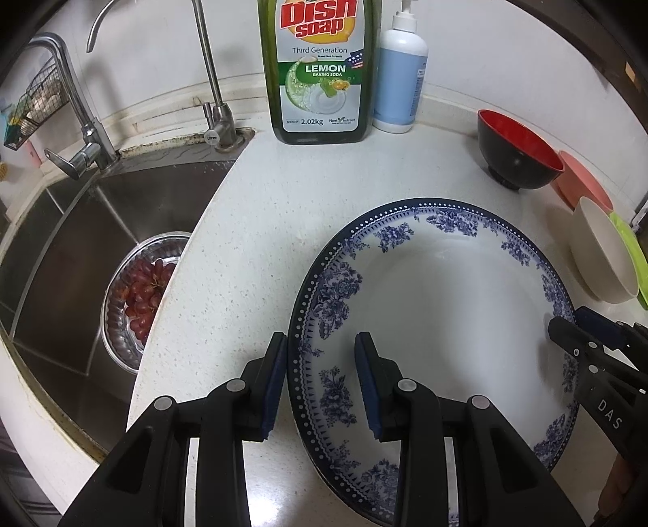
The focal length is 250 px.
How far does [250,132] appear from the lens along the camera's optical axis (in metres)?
0.277

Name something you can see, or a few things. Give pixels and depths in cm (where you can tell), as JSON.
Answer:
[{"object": "white speckled counter", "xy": [251, 228], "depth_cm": 18.1}, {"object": "white pump bottle", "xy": [398, 82], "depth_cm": 20.0}, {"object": "sink", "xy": [82, 243]}]

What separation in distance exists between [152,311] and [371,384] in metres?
0.320

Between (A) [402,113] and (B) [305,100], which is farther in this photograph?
(A) [402,113]

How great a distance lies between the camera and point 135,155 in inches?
11.77

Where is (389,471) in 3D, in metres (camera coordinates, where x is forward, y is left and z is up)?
(0.084, -0.031, -0.089)

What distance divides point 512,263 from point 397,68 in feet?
0.728

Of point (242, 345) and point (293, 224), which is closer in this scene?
point (242, 345)

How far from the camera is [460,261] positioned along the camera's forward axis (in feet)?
0.508

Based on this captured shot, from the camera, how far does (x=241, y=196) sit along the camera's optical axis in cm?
20.2

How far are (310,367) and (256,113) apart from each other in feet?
1.150

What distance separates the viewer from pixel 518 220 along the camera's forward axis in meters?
0.192

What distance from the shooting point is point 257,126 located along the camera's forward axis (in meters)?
0.278

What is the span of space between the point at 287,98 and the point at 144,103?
0.332 metres

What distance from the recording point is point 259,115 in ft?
0.973

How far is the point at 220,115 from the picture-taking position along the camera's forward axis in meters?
0.235

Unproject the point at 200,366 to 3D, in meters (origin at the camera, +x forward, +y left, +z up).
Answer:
(0.128, 0.071, -0.054)
